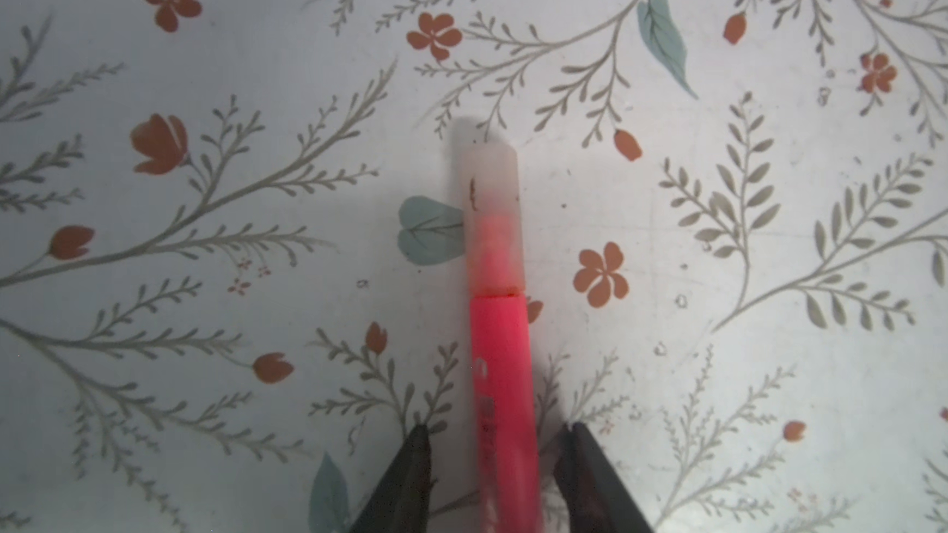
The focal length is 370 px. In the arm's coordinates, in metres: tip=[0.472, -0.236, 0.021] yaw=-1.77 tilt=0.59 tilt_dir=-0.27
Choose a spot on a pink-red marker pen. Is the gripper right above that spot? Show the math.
Pink-red marker pen: pixel (502, 370)
Going straight down, the gripper lands at: (495, 447)
Gap right in the image ≈ 0.002 m
Gap up in the image ≈ 0.020 m
Image right, in the arm's axes = (cos(yaw), sin(yaw)) = (cos(-1.77), sin(-1.77)) = (-0.198, -0.980)
Image up, in the arm's axes = (-sin(yaw), cos(yaw)) = (0.980, -0.198)
Move = gap right × image right + gap up × image up = 0.002 × (-0.198, -0.980) + 0.020 × (0.980, -0.198) = (0.019, -0.006) m
New position = tip + move = (0.472, -0.236) + (0.019, -0.006) = (0.491, -0.242) m
Length of the move = √(0.019² + (-0.006)²) = 0.01992 m
Lined up (within 0.02 m)? 0.01992 < 0.02, so yes
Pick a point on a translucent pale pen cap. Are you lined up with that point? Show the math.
Translucent pale pen cap: pixel (488, 161)
Going straight down, the gripper lands at: (495, 447)
Gap right in the image ≈ -0.001 m
Gap up in the image ≈ 0.071 m
Image right, in the arm's axes = (cos(yaw), sin(yaw)) = (cos(-1.77), sin(-1.77)) = (-0.198, -0.980)
Image up, in the arm's axes = (-sin(yaw), cos(yaw)) = (0.980, -0.198)
Move = gap right × image right + gap up × image up = -0.001 × (-0.198, -0.980) + 0.071 × (0.980, -0.198) = (0.070, -0.013) m
New position = tip + move = (0.472, -0.236) + (0.070, -0.013) = (0.542, -0.249) m
Length of the move = √(0.070² + (-0.013)²) = 0.071 m
Lined up (within 0.02 m)? 0.071 ≥ 0.02, so no
